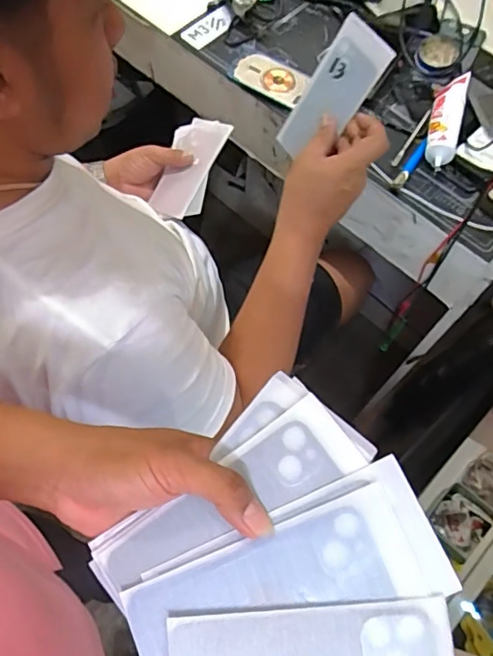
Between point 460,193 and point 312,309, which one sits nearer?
point 460,193

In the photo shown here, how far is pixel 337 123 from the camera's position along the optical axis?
0.635 meters

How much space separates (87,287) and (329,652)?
1.068 feet

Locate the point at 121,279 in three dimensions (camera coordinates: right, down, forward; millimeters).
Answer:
(-111, -42, 470)

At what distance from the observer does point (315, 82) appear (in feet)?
2.145

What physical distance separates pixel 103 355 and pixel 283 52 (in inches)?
24.07

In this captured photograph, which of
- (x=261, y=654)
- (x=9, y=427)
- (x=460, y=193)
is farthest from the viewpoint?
(x=460, y=193)

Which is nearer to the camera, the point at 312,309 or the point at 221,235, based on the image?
the point at 312,309

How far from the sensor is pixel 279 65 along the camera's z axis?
81.3 cm

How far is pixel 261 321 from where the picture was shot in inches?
25.63

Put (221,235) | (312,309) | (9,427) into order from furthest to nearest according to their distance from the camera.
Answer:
(221,235) > (312,309) > (9,427)

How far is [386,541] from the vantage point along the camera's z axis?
290mm

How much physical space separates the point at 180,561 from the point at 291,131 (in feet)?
1.870

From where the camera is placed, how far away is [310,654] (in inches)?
10.70

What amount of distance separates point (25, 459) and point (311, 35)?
32.34 inches

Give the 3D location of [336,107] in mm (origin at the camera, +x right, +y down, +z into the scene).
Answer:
(106, -259, 643)

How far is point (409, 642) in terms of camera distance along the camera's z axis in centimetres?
27.0

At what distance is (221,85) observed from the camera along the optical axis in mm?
853

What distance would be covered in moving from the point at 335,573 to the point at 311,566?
1.4 cm

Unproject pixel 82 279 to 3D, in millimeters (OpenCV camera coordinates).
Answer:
(-139, -40, 449)

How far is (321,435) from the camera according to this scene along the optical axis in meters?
0.312

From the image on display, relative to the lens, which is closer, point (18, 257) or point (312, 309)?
point (18, 257)

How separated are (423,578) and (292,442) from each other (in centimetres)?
10.3
